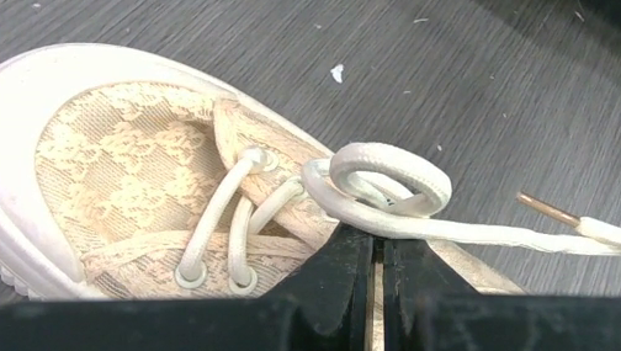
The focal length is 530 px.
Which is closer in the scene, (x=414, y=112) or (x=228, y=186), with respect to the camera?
(x=228, y=186)

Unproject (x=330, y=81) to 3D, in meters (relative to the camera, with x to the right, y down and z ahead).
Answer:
(0.011, -0.046, 0.259)

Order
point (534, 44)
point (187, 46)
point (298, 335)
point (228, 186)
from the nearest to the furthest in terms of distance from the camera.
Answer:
point (298, 335) < point (228, 186) < point (187, 46) < point (534, 44)

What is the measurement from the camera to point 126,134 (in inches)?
6.75

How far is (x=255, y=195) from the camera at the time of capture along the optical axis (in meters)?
0.164

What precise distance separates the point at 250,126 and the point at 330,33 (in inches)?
4.40

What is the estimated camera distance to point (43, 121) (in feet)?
0.540

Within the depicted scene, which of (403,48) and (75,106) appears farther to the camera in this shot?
(403,48)

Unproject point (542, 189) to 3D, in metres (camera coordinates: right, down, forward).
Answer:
(0.125, 0.008, 0.272)

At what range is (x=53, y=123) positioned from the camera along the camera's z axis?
165mm

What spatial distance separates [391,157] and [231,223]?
7.0 centimetres

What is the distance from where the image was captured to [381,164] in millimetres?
106

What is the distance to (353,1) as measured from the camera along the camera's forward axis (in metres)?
0.280

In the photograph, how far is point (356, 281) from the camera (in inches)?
3.56

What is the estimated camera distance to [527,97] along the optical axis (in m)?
0.291

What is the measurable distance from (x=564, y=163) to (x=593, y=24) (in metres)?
0.115

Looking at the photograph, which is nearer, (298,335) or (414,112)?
(298,335)

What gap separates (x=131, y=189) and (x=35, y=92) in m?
0.040

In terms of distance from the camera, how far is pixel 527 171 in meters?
0.274

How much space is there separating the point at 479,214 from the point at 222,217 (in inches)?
5.66

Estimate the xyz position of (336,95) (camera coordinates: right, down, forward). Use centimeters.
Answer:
(1.3, -3.9, 25.8)

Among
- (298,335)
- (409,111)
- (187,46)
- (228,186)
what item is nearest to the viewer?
(298,335)

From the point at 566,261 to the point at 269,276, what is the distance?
0.178 metres
